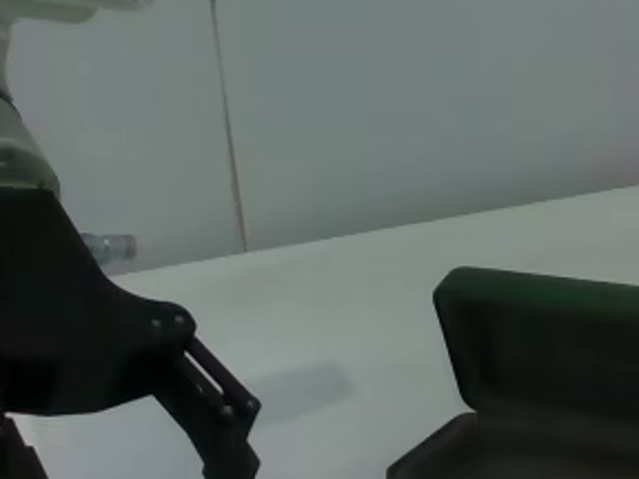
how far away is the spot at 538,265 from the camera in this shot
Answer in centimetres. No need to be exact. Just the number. 80
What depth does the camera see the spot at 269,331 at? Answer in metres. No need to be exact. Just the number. 0.73
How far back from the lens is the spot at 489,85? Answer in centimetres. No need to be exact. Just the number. 88
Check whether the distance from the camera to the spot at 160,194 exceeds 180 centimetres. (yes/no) No
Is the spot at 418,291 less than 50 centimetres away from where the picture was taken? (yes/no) No
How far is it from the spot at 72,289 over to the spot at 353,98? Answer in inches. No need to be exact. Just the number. 17
